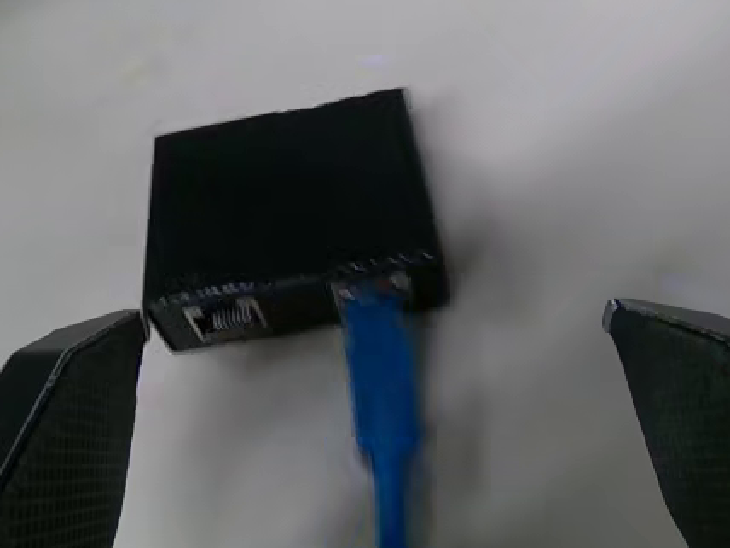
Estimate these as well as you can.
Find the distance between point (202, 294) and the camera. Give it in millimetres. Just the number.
116
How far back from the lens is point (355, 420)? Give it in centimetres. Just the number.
10.8
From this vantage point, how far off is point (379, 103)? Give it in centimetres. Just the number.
13.8
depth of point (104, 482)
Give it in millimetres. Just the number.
78
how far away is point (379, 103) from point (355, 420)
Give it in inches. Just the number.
2.6
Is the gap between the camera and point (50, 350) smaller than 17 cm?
yes
